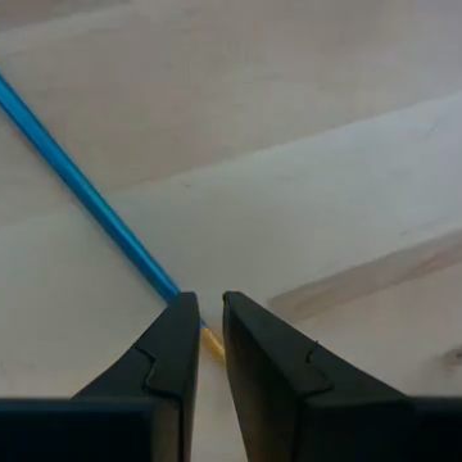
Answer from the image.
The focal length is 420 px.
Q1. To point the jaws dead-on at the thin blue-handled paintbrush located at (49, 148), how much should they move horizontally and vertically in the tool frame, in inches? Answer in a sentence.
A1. The sideways and vertical offset from the gripper's axis to the thin blue-handled paintbrush located at (49, 148) is 1.6 in left and 1.6 in up.

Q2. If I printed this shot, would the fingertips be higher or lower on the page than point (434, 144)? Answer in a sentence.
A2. The fingertips are lower in the shot.

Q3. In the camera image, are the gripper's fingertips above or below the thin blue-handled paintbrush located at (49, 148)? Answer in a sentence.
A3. The gripper's fingertips appear below the thin blue-handled paintbrush located at (49, 148) in the camera image.

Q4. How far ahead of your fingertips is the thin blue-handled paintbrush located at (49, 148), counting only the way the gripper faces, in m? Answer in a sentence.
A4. The gripper's remaining advance to be level with the thin blue-handled paintbrush located at (49, 148) is 0.007 m.

